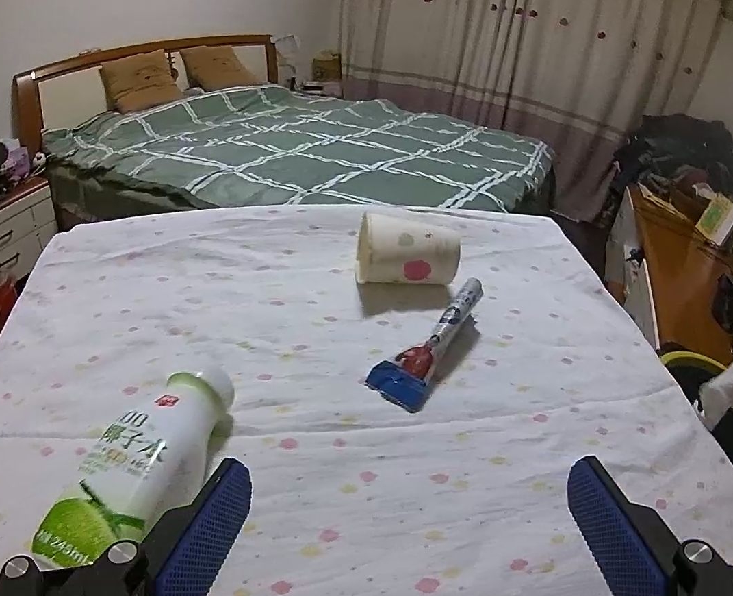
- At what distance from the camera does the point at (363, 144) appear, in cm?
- 158.1 centimeters
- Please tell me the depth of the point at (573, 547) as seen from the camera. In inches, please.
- 7.2 inches
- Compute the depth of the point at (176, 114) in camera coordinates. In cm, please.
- 183.8 centimeters
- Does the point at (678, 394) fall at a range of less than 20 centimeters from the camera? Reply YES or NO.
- NO
